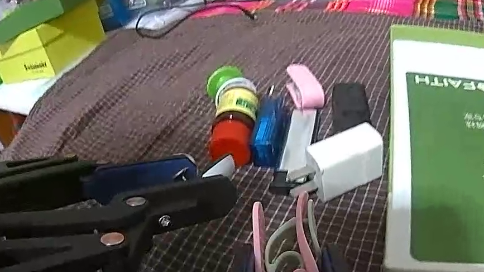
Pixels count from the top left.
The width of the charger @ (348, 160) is 0.032 m.
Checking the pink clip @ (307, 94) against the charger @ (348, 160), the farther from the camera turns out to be the pink clip.
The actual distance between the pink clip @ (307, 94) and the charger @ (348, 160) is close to 0.088 m.
